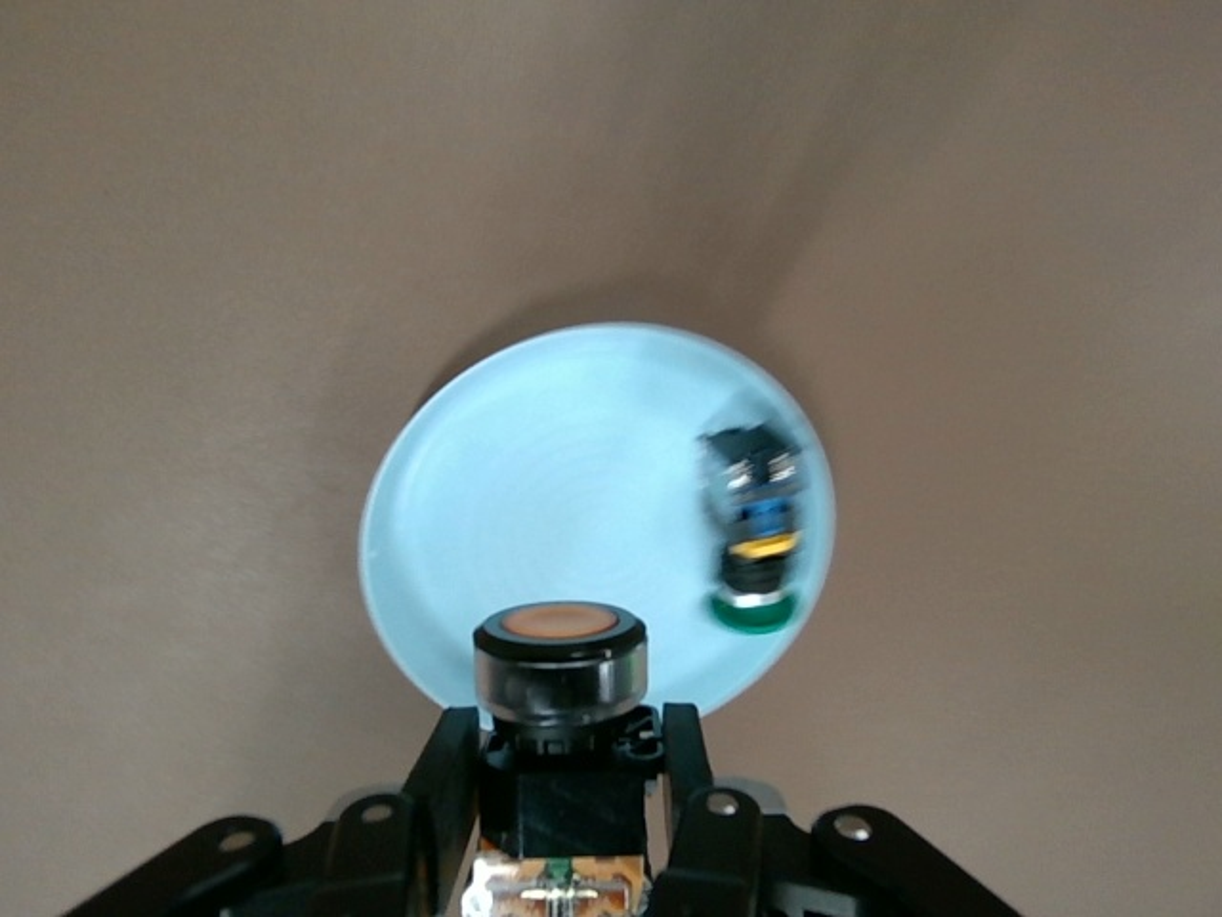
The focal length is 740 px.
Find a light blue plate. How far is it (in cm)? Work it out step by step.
Pixel: (541, 482)
Edge pixels: (366, 511), (834, 522)
Span in pixels = √((834 - 366)² + (522 - 511)²) = 468 px
Actual span ≈ 18.2 cm
Depth = focal length · actual span / span in pixels = 740 · 18.2 / 468 = 28.8 cm
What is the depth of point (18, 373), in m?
0.246
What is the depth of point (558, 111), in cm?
24.5
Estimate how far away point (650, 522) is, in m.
0.303
